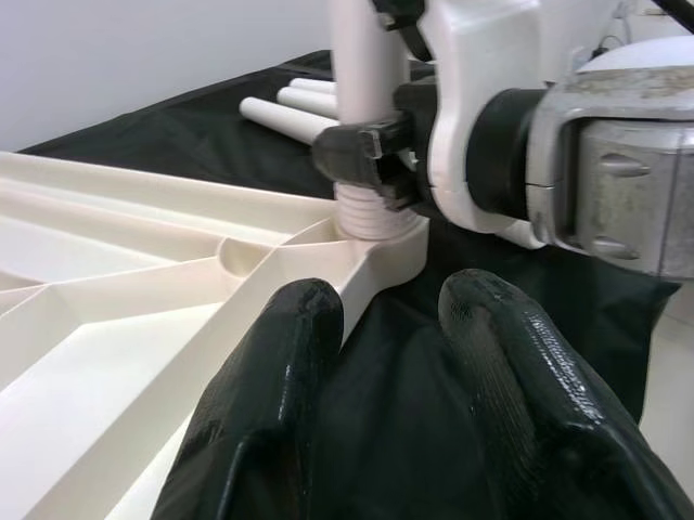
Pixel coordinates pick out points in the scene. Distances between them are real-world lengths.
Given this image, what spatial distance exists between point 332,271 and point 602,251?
13.6 cm

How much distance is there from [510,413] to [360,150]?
0.434 ft

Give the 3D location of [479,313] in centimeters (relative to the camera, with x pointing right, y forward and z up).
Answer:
(2.3, 7.7, -0.9)

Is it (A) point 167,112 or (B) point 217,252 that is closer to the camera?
(B) point 217,252

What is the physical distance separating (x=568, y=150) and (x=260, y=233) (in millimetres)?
192

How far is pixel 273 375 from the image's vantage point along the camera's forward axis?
63 mm

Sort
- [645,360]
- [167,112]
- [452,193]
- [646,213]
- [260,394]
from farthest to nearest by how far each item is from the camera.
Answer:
[167,112], [645,360], [452,193], [646,213], [260,394]

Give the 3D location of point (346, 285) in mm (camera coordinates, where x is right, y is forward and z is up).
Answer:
(-3, 217, -10)

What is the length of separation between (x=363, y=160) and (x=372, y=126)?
0.047ft

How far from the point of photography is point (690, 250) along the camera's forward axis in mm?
104

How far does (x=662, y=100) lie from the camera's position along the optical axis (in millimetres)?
99

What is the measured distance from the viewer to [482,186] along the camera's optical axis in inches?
5.72

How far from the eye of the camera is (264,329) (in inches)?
2.86

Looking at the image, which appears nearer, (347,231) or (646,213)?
(646,213)

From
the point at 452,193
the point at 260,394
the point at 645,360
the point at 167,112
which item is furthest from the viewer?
the point at 167,112

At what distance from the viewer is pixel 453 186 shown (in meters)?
0.150

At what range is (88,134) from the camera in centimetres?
51.7

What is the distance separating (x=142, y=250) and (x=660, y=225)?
0.286 m

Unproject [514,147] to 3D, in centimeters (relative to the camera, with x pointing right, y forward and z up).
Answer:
(4.9, 13.1, 3.6)

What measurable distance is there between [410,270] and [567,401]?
18.9 cm

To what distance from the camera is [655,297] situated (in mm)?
222

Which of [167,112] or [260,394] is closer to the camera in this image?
[260,394]

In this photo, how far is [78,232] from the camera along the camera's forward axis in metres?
0.321
